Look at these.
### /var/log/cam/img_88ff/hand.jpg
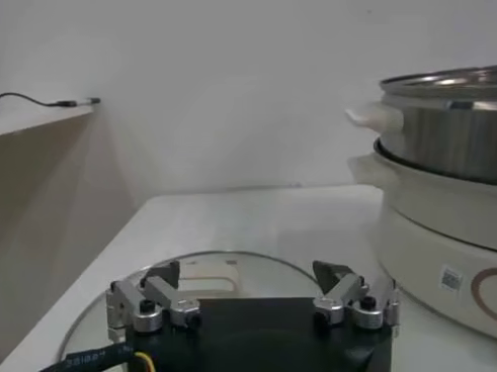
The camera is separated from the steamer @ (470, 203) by 27.2 cm.
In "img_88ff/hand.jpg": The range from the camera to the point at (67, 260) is 80.9 cm.
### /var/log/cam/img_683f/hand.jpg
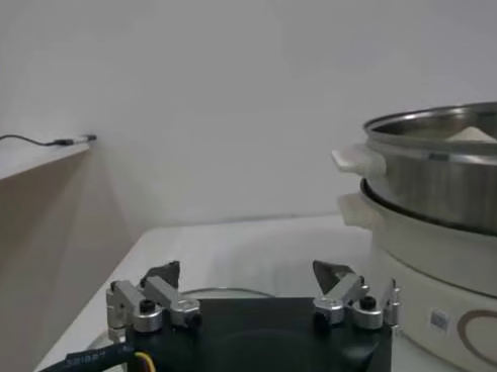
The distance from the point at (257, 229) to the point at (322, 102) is 28.0 cm.
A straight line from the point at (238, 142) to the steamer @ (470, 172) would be 47.3 cm long.
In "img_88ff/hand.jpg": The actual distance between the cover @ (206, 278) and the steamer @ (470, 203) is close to 23.0 cm.
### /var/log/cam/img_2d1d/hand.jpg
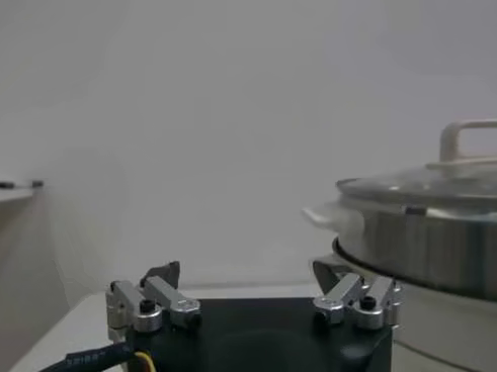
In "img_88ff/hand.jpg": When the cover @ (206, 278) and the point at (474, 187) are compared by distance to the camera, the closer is the point at (474, 187).
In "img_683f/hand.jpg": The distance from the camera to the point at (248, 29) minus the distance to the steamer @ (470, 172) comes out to 36.8 cm.
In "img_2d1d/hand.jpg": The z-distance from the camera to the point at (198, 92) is 63.1 cm.
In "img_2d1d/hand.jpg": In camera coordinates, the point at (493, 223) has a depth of 22.6 cm.
